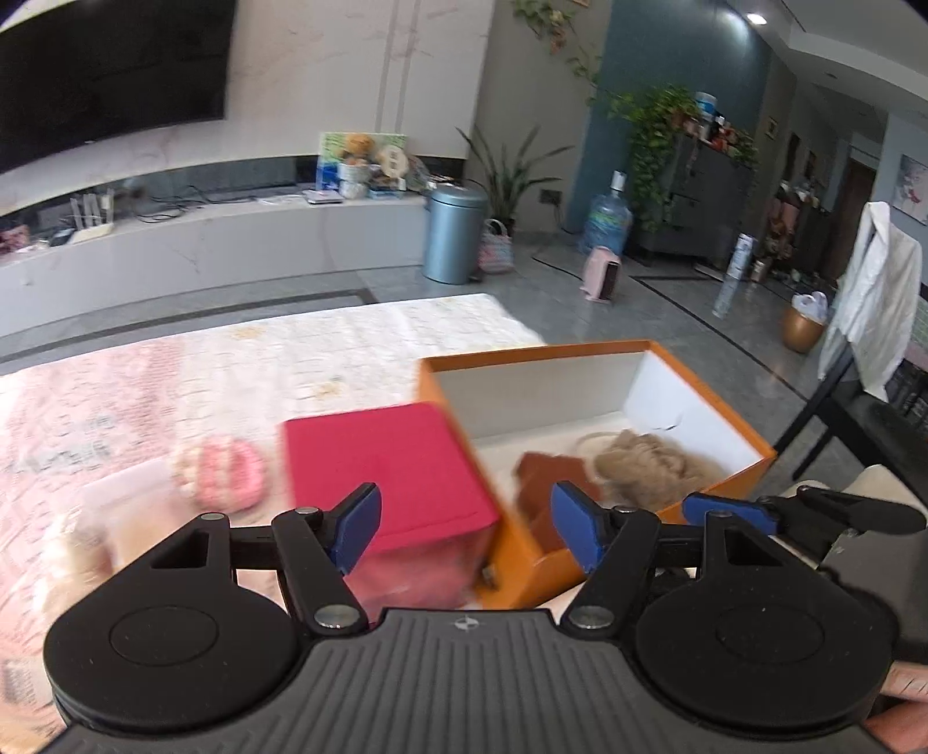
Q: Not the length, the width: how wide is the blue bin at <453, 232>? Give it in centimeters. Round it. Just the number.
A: 24
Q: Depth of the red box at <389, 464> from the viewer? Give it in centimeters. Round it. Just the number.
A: 27
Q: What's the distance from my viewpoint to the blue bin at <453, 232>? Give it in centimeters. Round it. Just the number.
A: 173
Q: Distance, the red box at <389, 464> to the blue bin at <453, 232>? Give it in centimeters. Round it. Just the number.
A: 161
